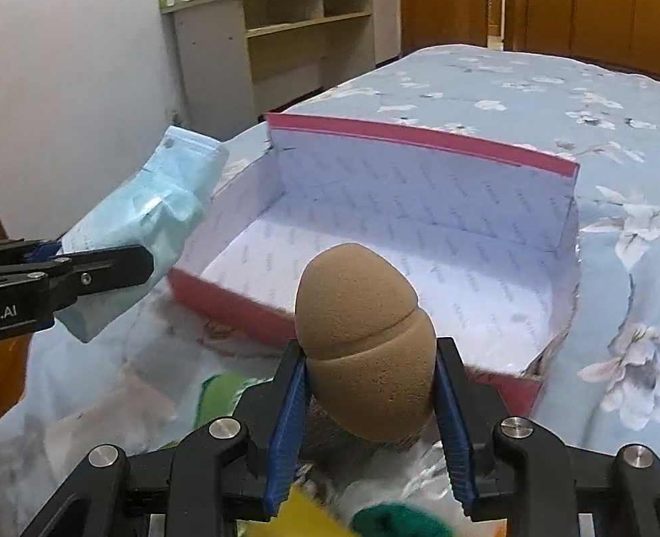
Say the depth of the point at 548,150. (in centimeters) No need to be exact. Roughly 46 cm from the viewpoint.
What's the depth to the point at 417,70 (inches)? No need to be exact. I'd estimate 35 in.
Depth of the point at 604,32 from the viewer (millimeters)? 1940 mm or so.
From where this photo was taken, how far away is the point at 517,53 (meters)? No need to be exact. About 1.11 m from the camera.
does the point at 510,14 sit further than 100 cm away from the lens yes
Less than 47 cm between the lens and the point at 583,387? yes
